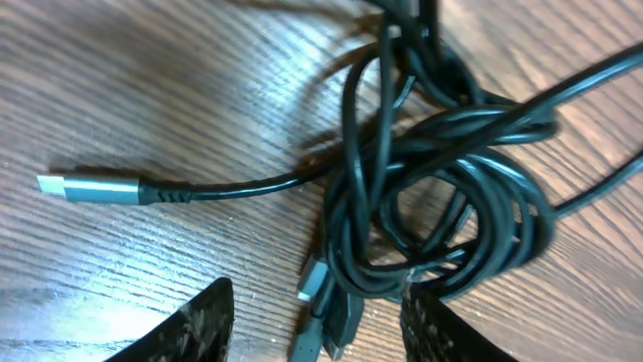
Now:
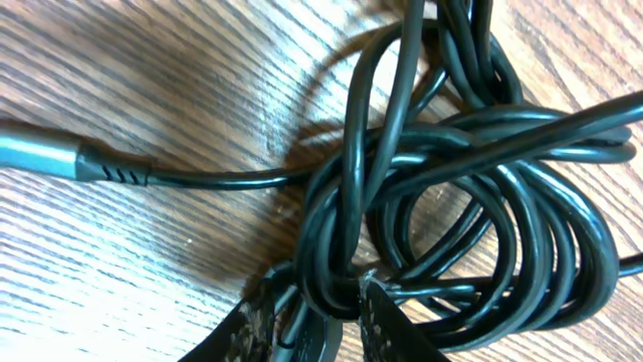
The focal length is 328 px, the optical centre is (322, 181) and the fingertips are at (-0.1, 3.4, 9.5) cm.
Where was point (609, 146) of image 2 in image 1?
[541, 127]
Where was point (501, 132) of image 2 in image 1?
[461, 129]
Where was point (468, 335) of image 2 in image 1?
[458, 285]
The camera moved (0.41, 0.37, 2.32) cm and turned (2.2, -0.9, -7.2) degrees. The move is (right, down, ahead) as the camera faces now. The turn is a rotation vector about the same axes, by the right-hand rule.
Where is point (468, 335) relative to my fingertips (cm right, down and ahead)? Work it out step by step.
Match in image 1: (458, 285)
Lens distortion: small
Without the rotation = (458, 285) rotated by (-2.2, 0.9, 7.2) degrees = (451, 317)
Parallax in y = 317 - 335 = -18 px
Pixels from centre = 317 - 181 = 136 px
Depth = (focal length * move down - pixels from centre * move ahead) / parallax = (328 * 0.37 - 136 * 2.32) / (-18) = (121.36 - 315.52) / (-18) = -194.16 / (-18) = 10.8 cm
Right of the camera = (x - centre x) * depth / focal length = (468 - 322) * 10.8 / 328 = 4.8 cm
Down from the camera = (y - centre y) * depth / focal length = (335 - 181) * 10.8 / 328 = 5.1 cm
From the fingertips = (right, down, depth) - fingertips = (4.8, 5.1, 10.8) - (-0.1, 3.4, 9.5) = (4.9, 1.7, 1.3) cm
If I closed now, would that point be between the fingertips? no
